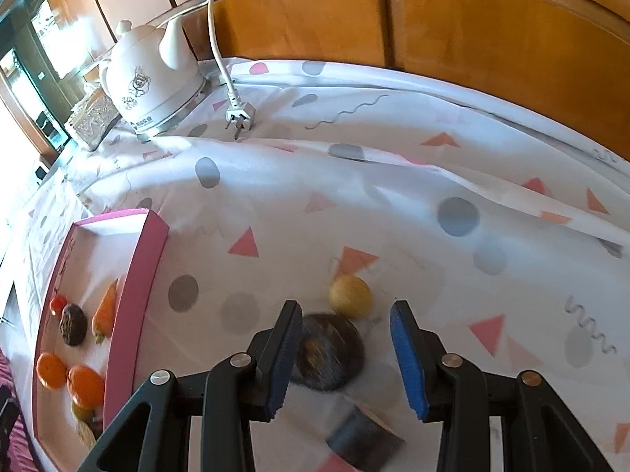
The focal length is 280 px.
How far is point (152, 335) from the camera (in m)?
0.171
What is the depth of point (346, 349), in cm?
13.4
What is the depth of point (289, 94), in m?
0.309
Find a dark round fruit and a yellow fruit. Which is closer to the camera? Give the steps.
Dark round fruit: pixel (329, 352), depth ≈ 13.5 cm
Yellow fruit: pixel (350, 296), depth ≈ 15.7 cm
Depths: 13.5 < 15.7
Answer: dark round fruit
